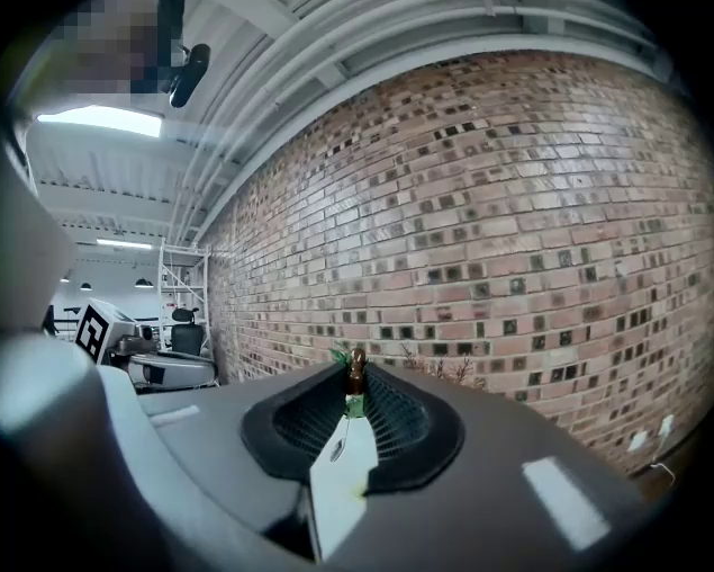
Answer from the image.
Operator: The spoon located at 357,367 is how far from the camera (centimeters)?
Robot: Depth: 10.4 centimeters.
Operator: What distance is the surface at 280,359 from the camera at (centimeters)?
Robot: It's 92.3 centimeters away.
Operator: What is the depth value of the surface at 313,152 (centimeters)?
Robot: Somewhere near 82.5 centimeters.
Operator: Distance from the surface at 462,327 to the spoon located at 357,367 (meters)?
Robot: Close to 0.498 meters.
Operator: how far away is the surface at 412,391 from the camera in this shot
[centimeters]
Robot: About 6.6 centimeters.
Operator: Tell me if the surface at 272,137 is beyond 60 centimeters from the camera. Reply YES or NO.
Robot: YES
